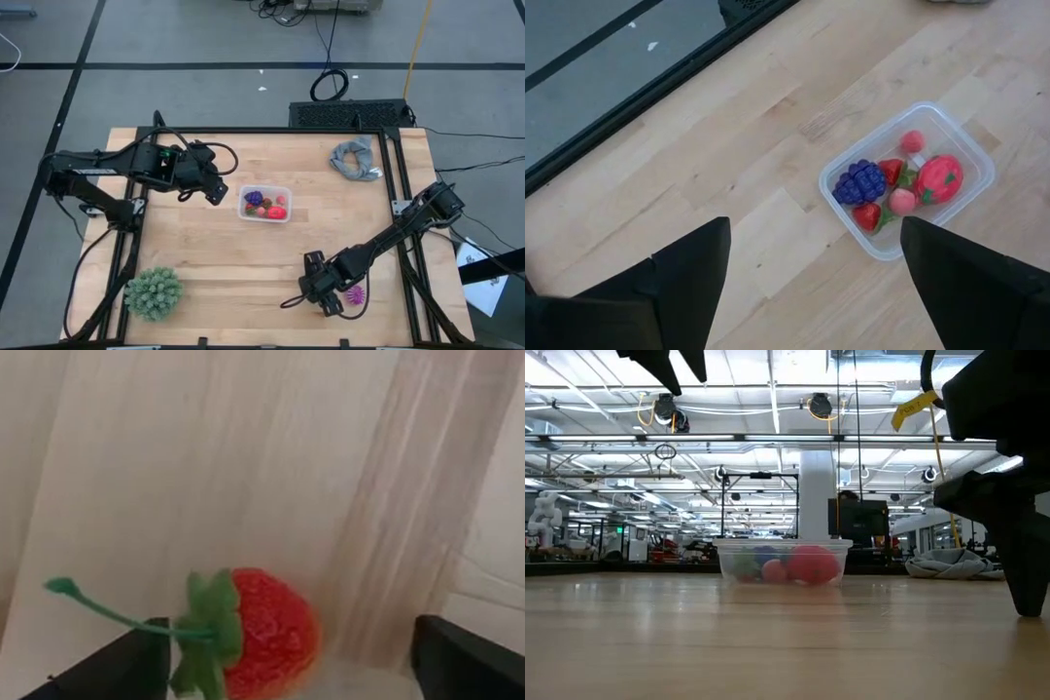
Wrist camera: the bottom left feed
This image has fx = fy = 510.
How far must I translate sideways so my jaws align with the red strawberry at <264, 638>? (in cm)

That's 0.6 cm left.

